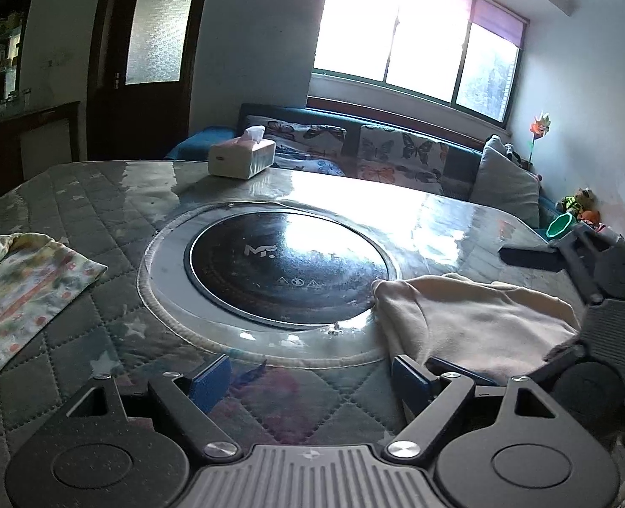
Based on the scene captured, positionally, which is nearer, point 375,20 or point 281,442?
point 281,442

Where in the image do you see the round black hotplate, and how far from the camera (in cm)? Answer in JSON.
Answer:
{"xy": [285, 265], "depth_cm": 32.2}

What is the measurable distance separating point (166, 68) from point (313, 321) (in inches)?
96.12

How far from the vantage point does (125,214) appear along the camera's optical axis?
36.0cm

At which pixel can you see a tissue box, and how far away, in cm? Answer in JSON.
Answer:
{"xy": [243, 157], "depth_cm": 50.7}

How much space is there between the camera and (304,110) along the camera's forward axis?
180.8cm

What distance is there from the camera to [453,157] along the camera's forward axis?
193.6 centimetres

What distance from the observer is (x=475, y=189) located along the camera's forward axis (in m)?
1.994

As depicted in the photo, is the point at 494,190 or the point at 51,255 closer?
the point at 51,255

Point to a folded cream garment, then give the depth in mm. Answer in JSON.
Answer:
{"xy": [472, 316], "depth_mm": 253}

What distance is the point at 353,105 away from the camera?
2219mm

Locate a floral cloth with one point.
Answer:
(18, 294)

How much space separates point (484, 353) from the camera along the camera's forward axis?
0.686 feet

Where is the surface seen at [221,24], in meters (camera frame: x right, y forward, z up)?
(-0.558, 1.540, 1.462)

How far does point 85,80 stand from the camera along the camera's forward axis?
1.522m

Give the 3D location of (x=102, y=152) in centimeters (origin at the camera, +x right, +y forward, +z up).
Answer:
(-158.1, 191.6, 80.9)

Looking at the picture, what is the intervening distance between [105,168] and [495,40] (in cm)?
333.4

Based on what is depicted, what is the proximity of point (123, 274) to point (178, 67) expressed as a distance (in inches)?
89.87

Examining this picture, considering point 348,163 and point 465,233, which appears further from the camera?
point 348,163

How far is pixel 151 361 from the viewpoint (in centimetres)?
18.2

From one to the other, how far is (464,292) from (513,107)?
3.230 metres
